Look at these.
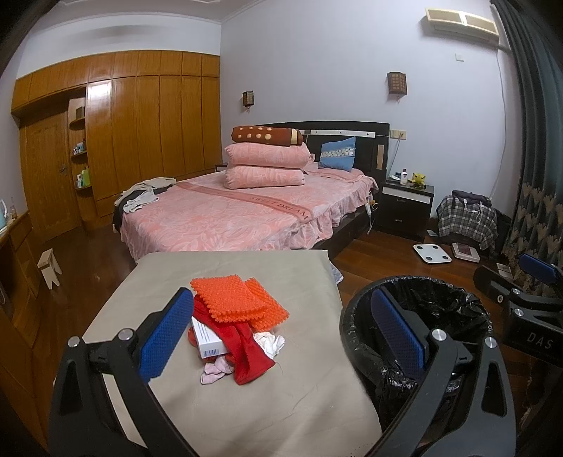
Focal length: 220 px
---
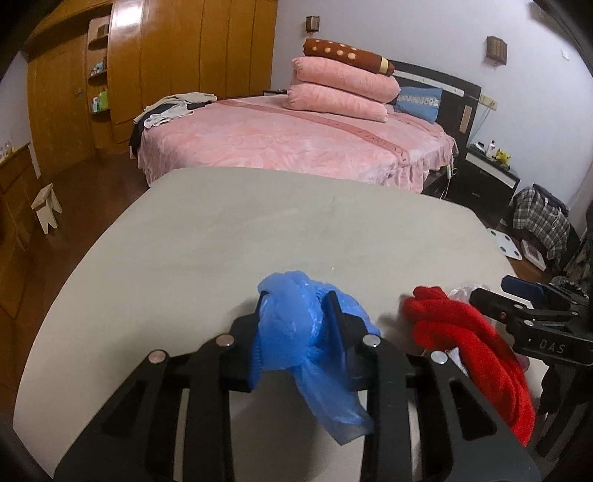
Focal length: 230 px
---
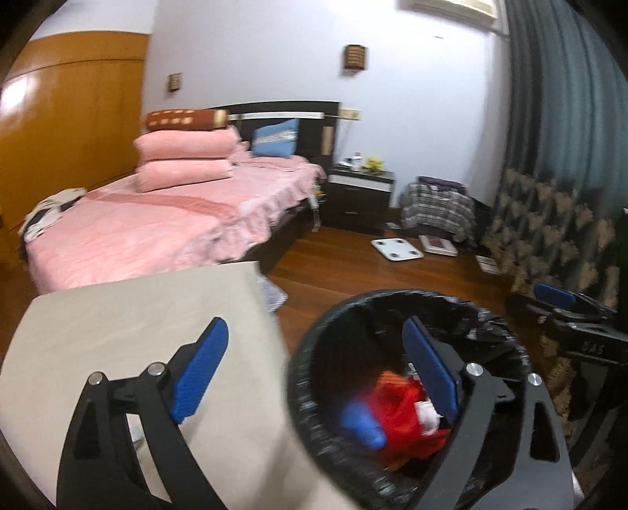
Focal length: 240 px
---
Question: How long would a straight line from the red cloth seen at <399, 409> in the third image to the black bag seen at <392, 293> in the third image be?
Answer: Close to 0.18 m.

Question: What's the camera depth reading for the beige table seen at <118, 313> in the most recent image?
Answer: Roughly 0.29 m from the viewpoint.

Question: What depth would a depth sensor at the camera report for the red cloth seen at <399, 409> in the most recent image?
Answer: That's 0.27 m.

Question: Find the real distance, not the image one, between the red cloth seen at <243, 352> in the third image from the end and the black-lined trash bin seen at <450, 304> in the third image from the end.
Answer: About 0.48 m.

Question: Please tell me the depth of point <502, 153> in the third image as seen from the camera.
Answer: The depth is 1.51 m.

